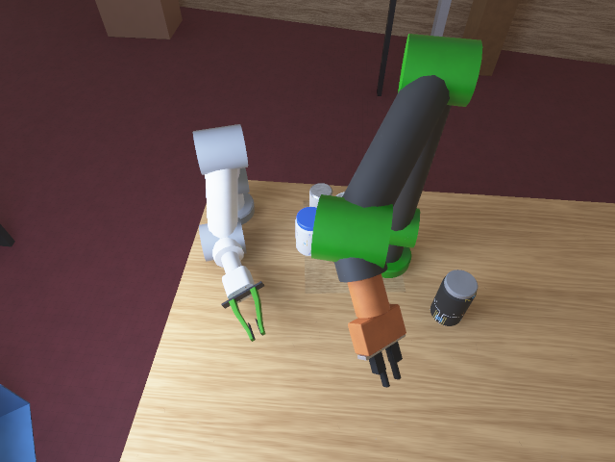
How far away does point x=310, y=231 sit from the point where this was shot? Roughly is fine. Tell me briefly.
Depth: 109 cm.

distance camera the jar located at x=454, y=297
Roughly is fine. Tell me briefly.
Close to 95 cm.

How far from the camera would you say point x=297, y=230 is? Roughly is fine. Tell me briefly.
Somewhere near 112 cm.

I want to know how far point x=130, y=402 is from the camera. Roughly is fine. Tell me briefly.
Approximately 154 cm.

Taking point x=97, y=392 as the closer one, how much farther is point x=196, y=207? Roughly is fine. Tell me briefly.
It's 62 cm deeper.

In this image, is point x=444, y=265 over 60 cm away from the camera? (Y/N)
Y

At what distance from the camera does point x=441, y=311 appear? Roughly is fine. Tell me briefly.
Close to 100 cm.

